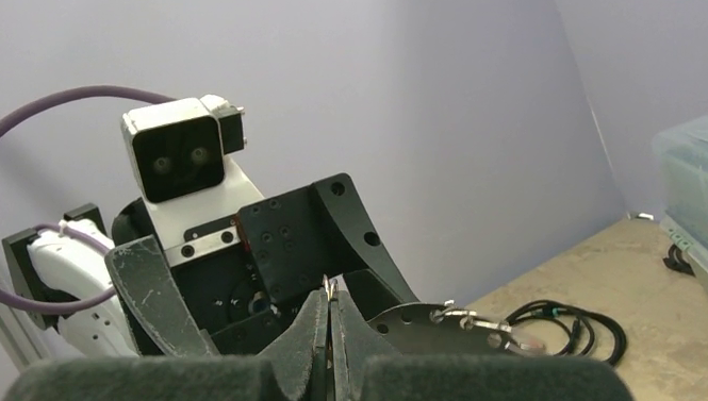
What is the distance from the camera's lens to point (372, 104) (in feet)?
2.58

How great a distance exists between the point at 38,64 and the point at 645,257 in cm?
95.8

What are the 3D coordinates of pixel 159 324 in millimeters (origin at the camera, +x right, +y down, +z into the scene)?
(-75, 48, 174)

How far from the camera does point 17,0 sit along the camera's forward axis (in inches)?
25.54

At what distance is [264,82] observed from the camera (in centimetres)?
74.0

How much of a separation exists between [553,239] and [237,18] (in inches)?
26.90

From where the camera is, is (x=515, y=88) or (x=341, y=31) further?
(x=515, y=88)

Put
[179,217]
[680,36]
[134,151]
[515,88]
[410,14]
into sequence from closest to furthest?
[134,151] → [179,217] → [680,36] → [410,14] → [515,88]

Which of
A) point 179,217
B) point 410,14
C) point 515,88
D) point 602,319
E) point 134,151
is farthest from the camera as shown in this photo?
point 515,88

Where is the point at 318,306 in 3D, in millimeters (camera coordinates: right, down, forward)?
(-9, 28, 120)

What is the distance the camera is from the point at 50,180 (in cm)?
67.9

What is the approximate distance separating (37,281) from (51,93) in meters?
0.35

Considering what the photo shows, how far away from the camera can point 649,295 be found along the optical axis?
0.63m

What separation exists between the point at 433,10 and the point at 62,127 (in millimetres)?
626

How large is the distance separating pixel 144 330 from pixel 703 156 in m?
0.51

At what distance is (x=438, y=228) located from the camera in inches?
32.62

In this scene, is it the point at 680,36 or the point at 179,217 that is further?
the point at 680,36

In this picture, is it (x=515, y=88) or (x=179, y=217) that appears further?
(x=515, y=88)

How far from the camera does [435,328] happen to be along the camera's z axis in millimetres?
183

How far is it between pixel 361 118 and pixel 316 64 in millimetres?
115

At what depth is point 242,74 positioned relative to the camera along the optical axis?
28.80 inches

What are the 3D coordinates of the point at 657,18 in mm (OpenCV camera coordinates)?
(437, -263, 680)

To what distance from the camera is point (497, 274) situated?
86.0 cm
